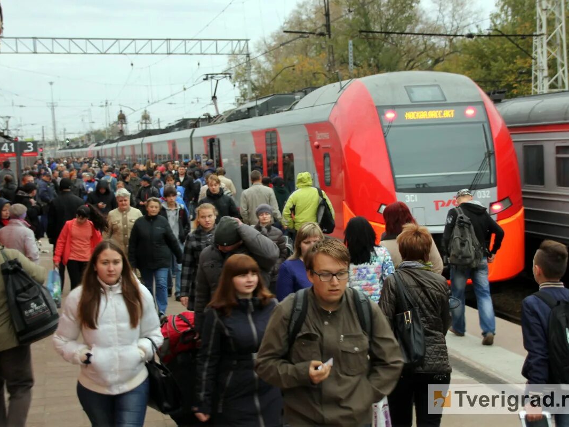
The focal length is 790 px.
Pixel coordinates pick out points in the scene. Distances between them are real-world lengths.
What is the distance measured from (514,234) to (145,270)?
5.21 meters

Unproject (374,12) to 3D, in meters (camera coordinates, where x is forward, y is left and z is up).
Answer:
(49.15, -5.57, 12.51)

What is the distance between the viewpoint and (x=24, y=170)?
95.0 feet

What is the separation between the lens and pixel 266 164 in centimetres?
1712

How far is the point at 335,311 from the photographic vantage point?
12.1 ft

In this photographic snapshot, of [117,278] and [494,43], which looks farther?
[494,43]

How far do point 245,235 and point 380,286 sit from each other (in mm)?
1004

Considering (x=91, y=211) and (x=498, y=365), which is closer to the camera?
(x=498, y=365)

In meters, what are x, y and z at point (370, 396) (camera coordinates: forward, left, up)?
(3.64, -0.39, -0.84)

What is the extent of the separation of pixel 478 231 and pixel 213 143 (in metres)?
16.4

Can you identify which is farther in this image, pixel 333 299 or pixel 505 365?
pixel 505 365

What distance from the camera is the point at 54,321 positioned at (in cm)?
538

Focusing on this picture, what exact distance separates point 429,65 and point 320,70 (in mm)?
7000

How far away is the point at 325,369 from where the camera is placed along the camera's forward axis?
137 inches

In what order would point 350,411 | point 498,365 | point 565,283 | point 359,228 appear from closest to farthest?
point 350,411, point 359,228, point 498,365, point 565,283

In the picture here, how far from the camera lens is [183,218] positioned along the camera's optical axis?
34.7 feet

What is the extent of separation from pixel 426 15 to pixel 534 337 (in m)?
51.4

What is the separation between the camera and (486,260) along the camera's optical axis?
835 cm

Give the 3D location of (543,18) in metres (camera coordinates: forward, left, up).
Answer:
(26.76, -8.76, 6.59)

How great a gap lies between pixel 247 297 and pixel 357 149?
7470mm

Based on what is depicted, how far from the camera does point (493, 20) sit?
157ft

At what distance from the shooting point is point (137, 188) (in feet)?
53.4

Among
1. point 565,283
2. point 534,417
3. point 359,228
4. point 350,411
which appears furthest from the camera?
point 565,283
